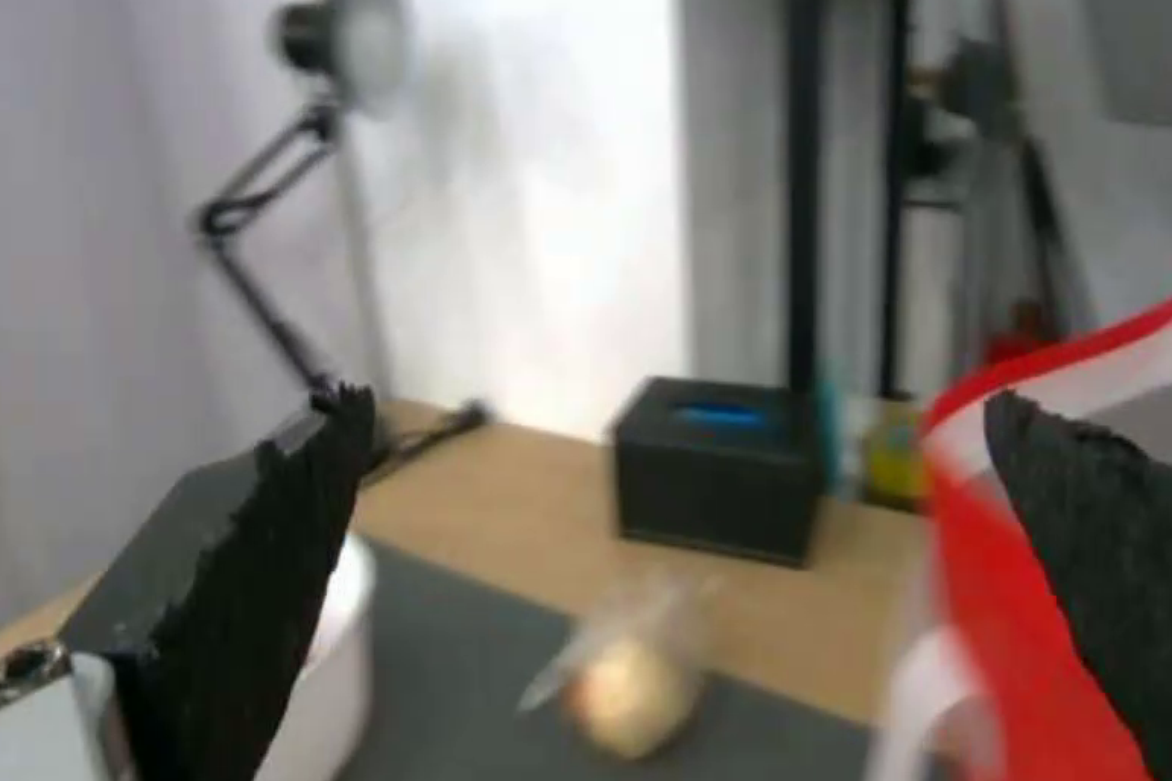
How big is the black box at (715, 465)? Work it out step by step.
Real span: about 20.4 cm
Opposite edges: (613, 448), (823, 483)
Span in the image = sqrt((823 - 613)^2 + (483 - 448)^2) = 213 px
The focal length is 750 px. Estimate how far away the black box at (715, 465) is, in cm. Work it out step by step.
Distance from the camera = focal length * real span / span in the image = 750 * 20.4 / 213 = 71.8 cm
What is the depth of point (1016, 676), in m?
0.201
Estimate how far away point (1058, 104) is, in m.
2.524
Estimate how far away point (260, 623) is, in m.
0.091
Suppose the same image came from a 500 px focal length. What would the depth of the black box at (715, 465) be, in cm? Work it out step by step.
Distance from the camera = focal length * real span / span in the image = 500 * 20.4 / 213 = 47.9 cm
